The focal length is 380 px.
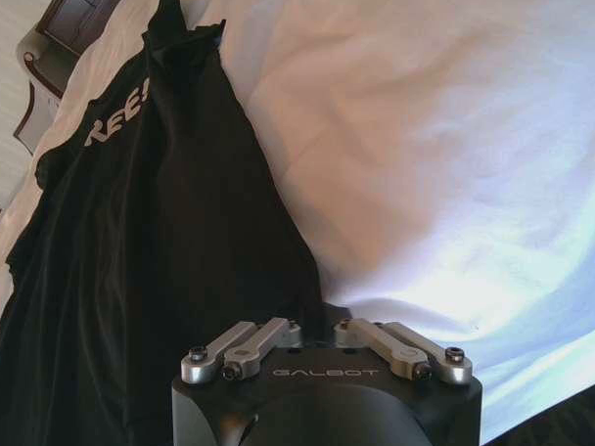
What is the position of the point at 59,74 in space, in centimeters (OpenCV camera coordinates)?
(-177.1, -110.4, 282.0)

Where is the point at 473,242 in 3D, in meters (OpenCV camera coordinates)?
(0.092, 0.010, 0.200)

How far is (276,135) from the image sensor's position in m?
0.290

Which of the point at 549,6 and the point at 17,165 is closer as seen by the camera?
the point at 549,6

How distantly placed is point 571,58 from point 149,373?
297 mm

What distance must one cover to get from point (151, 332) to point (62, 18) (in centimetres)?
326.8

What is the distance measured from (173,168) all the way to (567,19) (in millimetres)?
290

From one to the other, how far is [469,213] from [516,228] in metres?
0.024

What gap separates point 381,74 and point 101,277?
318 mm

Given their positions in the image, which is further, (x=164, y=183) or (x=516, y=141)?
(x=164, y=183)

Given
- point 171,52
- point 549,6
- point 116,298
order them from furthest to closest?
1. point 171,52
2. point 116,298
3. point 549,6

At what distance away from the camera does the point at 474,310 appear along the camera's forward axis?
209mm

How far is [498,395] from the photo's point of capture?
0.299 m

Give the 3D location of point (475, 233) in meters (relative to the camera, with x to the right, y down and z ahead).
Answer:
(0.092, 0.005, 0.199)

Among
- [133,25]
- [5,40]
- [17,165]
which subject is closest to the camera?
[133,25]

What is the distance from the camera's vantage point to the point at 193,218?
30.0 centimetres

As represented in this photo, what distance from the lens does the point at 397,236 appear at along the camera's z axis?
213mm

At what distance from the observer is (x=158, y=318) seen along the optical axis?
0.276 metres

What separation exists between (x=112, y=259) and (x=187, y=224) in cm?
12.0

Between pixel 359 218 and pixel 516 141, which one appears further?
pixel 359 218

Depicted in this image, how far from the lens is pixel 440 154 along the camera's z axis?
0.673 ft

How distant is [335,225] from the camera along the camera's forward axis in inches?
9.22

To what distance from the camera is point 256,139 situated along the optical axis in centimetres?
30.4
